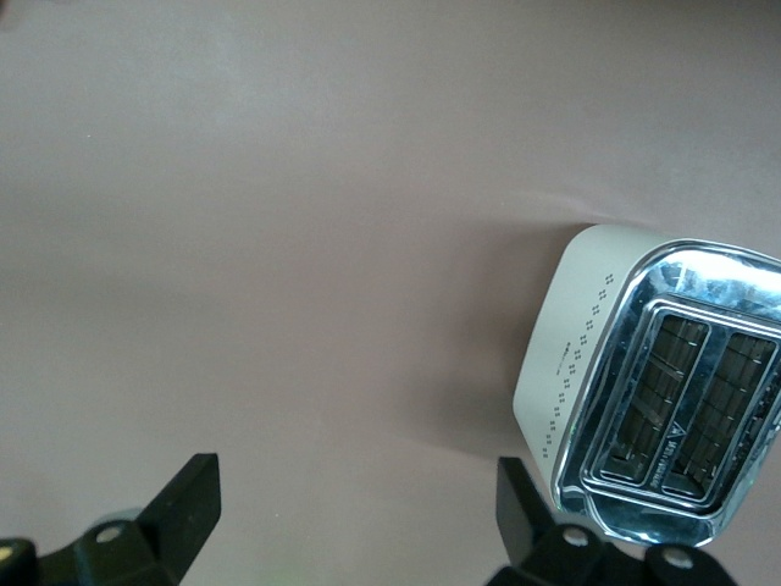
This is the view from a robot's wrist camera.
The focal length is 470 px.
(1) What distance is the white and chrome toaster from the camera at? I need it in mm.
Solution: 375 mm
